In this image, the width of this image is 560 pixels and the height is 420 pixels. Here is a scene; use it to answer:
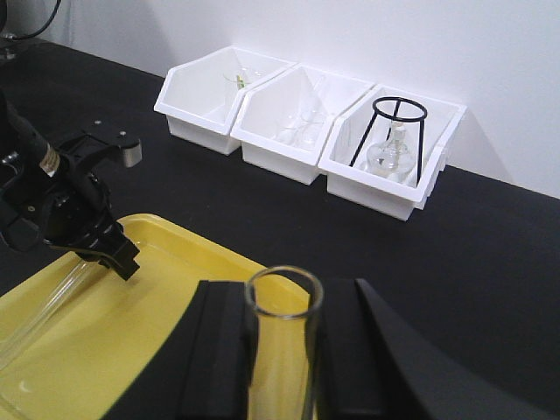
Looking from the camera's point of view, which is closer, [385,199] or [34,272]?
[34,272]

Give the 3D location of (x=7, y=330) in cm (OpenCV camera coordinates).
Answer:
(-26.4, 13.0, 42.1)

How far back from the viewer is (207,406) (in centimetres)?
7.3

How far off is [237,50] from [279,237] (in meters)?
0.460

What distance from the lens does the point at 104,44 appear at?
1056 millimetres

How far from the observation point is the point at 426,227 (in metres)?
0.622

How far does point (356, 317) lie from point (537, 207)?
27.55 inches

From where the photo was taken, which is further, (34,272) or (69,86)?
(69,86)

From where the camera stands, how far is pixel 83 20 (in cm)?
105.2

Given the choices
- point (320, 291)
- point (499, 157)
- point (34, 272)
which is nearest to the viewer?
point (320, 291)

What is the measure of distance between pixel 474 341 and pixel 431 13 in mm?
485

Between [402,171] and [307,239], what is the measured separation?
0.670 feet

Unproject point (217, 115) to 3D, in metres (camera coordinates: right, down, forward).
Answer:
(-0.125, -0.159, 0.859)

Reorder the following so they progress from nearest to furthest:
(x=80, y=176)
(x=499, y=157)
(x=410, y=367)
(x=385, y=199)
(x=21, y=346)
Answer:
(x=410, y=367) < (x=80, y=176) < (x=21, y=346) < (x=385, y=199) < (x=499, y=157)

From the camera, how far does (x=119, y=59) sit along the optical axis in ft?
3.470

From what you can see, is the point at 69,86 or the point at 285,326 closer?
the point at 285,326

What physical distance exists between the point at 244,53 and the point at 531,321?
26.26 inches

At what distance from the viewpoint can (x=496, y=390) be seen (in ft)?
0.225

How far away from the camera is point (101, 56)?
1080 mm

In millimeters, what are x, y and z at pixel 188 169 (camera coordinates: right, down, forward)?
(-148, -43, 698)

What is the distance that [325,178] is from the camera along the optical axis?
0.701 metres

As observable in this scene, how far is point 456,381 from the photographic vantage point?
0.071 m

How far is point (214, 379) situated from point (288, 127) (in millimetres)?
753
